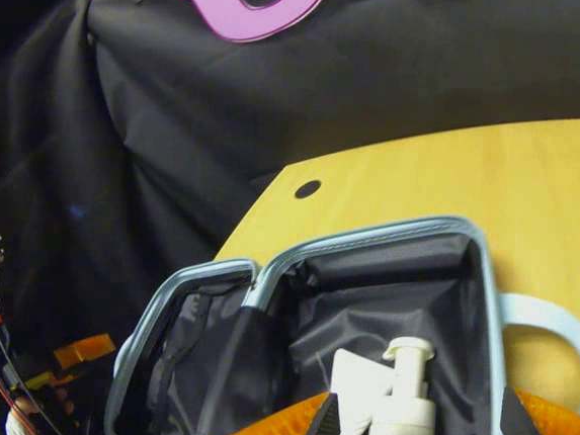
**How far does the camera sit from the point at (401,330)?**
254 mm.

**How far does the camera sit from the point at (218,291)?**
415 mm.

**How far does the camera sit from the point at (299,342)?**
303 mm.

**How far does the camera sit from the point at (312,331)?**
306 mm.

**How far does the camera sit from the point at (381,143)?**
642 mm.

**How far does the camera sit from the point at (271,380)?**
259 mm.

